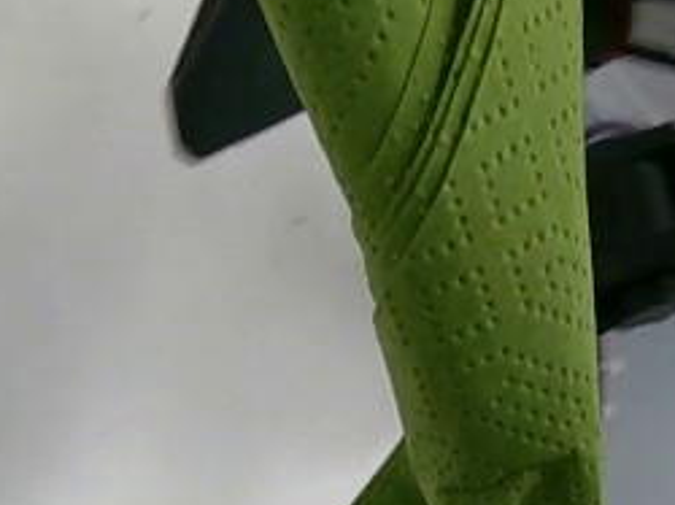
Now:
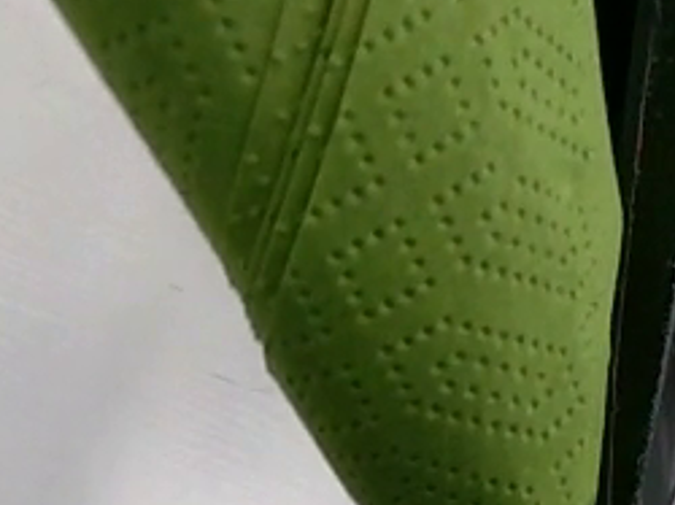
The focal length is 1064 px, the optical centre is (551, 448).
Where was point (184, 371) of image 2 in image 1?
[201, 390]
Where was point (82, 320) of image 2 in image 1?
[99, 326]
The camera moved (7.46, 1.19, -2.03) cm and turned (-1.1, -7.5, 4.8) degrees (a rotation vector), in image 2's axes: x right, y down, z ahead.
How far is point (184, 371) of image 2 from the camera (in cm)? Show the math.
Same point in image 1: (201, 390)
Lens distortion: small
With the camera's turn undone = (201, 390) rotated by (1.1, 7.5, -4.8) degrees = (345, 395)
Parallax in x = 345 − 184 = 161 px
Pixels from centre = 345 − 551 = -206 px
Depth = (focal length × move right − pixels from centre × move ahead) ÷ parallax = (1064 × 7.46 − (-206) × (-2.03)) ÷ 161 = (7937.44 − 418.18) ÷ 161 = 7519.26 ÷ 161 = 46.7 cm
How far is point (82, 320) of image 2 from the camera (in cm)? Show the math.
Same point in image 1: (99, 326)
Lens distortion: small
With the camera's turn undone = (99, 326) rotated by (1.1, 7.5, -4.8) degrees = (246, 342)
Parallax in x = 246 − 82 = 164 px
Pixels from centre = 246 − 551 = -305 px
Depth = (focal length × move right − pixels from centre × move ahead) ÷ parallax = (1064 × 7.46 − (-305) × (-2.03)) ÷ 164 = (7937.44 − 619.15) ÷ 164 = 7318.29 ÷ 164 = 44.6 cm
